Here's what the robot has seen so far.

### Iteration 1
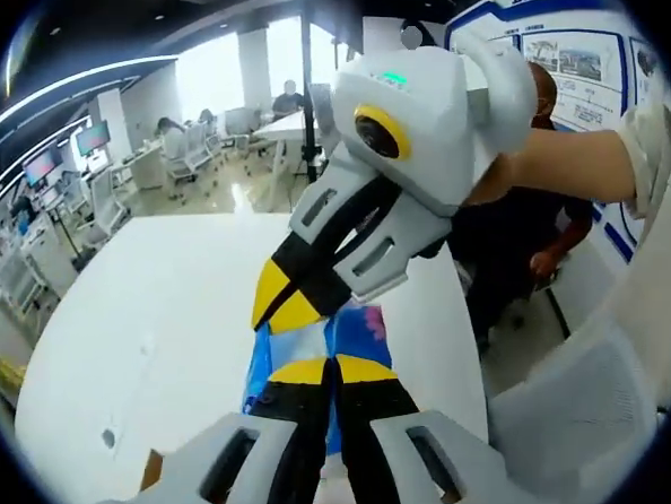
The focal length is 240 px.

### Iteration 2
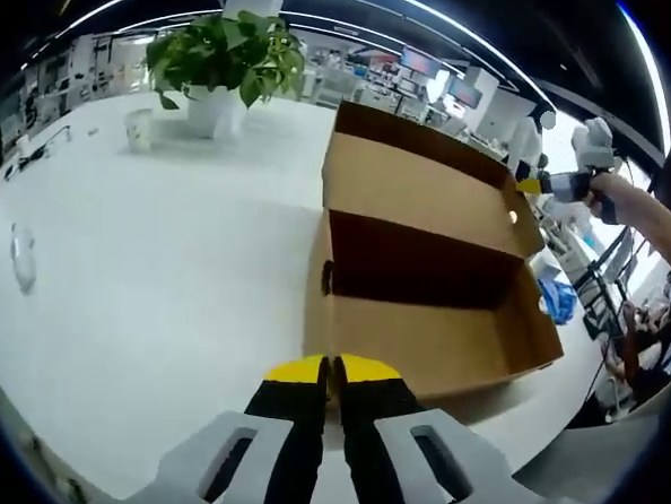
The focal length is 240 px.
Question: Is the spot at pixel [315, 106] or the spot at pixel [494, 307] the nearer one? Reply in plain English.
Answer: the spot at pixel [494, 307]

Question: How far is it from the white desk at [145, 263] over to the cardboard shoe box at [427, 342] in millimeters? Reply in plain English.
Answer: roughly 315 mm

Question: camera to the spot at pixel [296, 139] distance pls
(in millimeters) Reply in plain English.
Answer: About 543 mm from the camera.

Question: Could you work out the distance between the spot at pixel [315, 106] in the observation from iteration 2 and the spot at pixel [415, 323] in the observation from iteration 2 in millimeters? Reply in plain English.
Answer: About 971 mm apart.

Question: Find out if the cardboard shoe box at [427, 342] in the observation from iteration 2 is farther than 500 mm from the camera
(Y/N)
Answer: N

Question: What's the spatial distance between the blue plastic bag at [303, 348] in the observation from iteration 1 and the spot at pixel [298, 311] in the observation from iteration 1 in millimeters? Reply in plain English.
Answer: It's about 22 mm.

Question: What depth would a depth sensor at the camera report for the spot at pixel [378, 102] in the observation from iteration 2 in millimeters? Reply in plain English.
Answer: The depth is 2571 mm.

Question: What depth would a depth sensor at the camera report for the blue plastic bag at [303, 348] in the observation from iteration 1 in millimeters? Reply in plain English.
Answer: Its depth is about 127 mm.

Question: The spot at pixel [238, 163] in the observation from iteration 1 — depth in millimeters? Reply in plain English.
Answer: Around 3488 mm.

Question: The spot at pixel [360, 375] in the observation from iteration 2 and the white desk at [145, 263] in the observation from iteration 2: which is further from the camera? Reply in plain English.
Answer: It would be the white desk at [145, 263] in the observation from iteration 2.

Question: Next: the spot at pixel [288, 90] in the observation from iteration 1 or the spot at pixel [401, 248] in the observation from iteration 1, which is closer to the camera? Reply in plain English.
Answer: The spot at pixel [401, 248] in the observation from iteration 1 is closer.

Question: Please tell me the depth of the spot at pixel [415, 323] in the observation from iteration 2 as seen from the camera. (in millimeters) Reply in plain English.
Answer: That's 225 mm.

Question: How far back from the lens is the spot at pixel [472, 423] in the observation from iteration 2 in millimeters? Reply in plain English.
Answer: The spot at pixel [472, 423] in the observation from iteration 2 sits about 180 mm away.

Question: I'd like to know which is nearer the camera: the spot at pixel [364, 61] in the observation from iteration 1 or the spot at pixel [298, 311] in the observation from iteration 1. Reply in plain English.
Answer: It's the spot at pixel [364, 61] in the observation from iteration 1.

